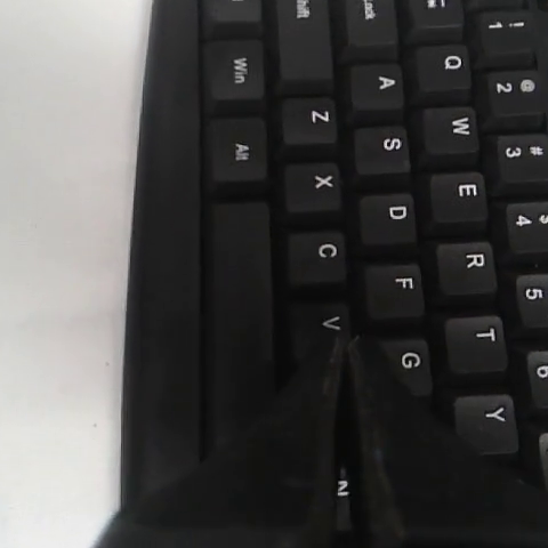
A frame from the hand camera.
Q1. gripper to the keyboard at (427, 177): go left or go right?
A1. The keyboard at (427, 177)? right.

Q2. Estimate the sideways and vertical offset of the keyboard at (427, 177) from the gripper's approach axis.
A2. Go 2.3 cm right and 3.9 cm up.

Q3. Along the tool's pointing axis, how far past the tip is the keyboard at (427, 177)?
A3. 4.8 cm in the pointing direction.

